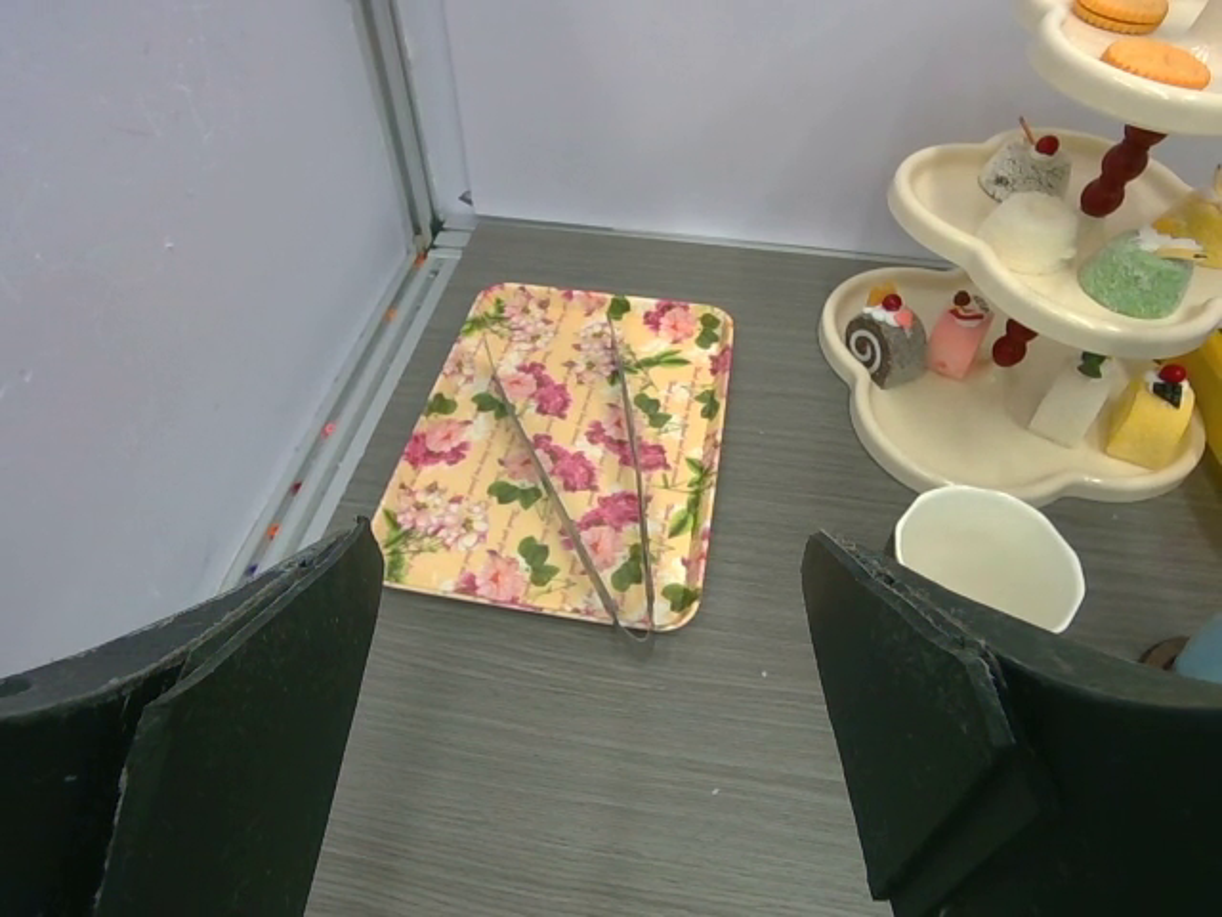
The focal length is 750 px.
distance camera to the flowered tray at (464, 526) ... 489 millimeters
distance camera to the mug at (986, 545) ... 372 millimeters
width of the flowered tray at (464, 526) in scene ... 217 millimeters
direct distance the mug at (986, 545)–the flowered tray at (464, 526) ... 306 millimeters
